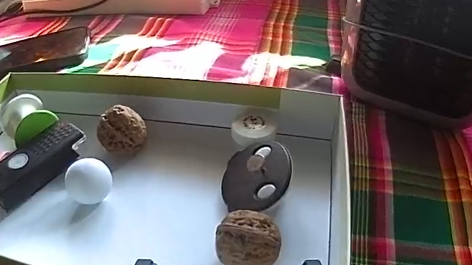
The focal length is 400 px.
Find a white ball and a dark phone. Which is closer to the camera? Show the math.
White ball: pixel (89, 179), depth ≈ 20.2 cm
Dark phone: pixel (64, 48), depth ≈ 34.2 cm
Depths: 20.2 < 34.2
Closer to the camera: white ball
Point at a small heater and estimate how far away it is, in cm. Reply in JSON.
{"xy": [429, 13], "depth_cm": 21.4}
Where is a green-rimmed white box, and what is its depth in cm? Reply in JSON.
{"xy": [64, 251], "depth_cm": 19.1}
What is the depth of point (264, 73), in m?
0.317
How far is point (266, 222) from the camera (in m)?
0.178
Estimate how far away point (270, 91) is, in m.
0.234
